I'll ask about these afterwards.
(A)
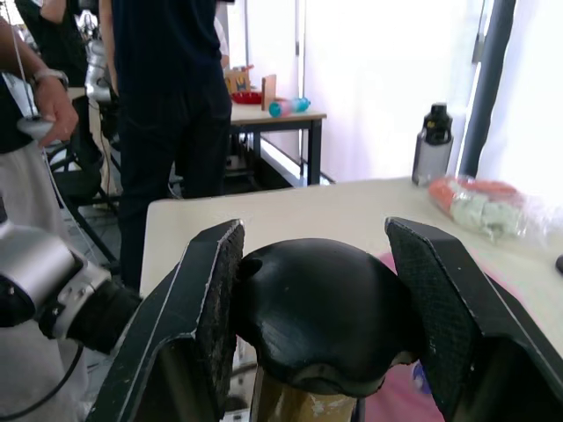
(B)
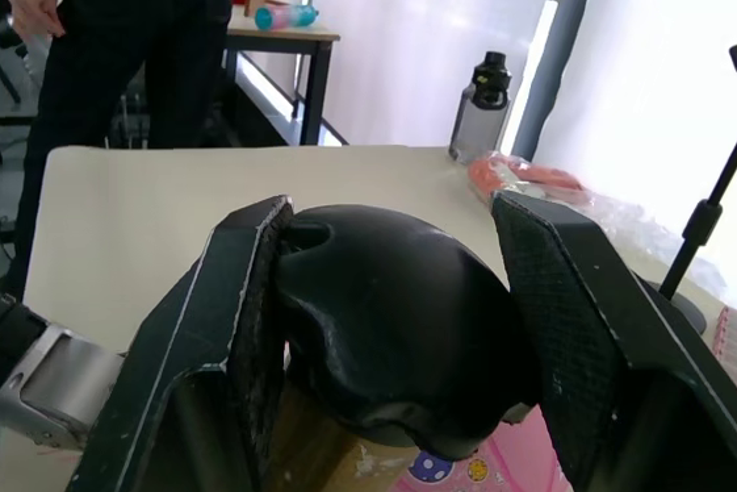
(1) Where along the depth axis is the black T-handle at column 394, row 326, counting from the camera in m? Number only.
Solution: 0.070
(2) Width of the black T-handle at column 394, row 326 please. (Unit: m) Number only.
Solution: 0.044
